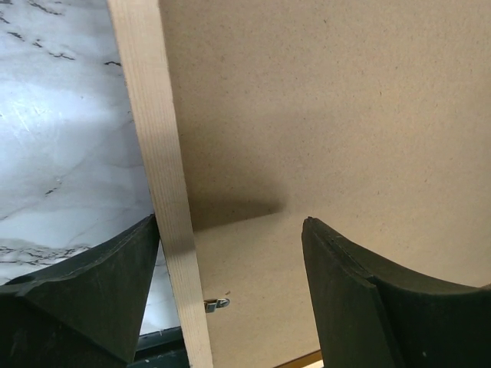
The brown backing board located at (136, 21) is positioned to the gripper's left.
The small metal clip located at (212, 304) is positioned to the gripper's left.
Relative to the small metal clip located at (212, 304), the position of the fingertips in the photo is higher.
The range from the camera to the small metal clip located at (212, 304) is 19 cm.
